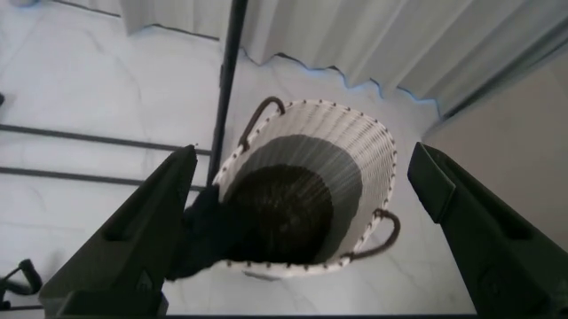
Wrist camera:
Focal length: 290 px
From where this photo was taken, how far away is the spot at pixel x=532, y=128? 0.977 meters.
How much larger is the depth of the spot at pixel x=151, y=120 than that of the spot at pixel x=70, y=196? 0.192 meters.
Could you estimate how far the spot at pixel x=476, y=75 is from the camera? 1.356 meters.
What's the distance from my viewpoint to the spot at pixel x=285, y=210? 1.017 meters.
Guess how far the spot at pixel x=411, y=256 is from the lens. 1.092 meters.
i need the depth for the spot at pixel x=500, y=100 1.096 meters.
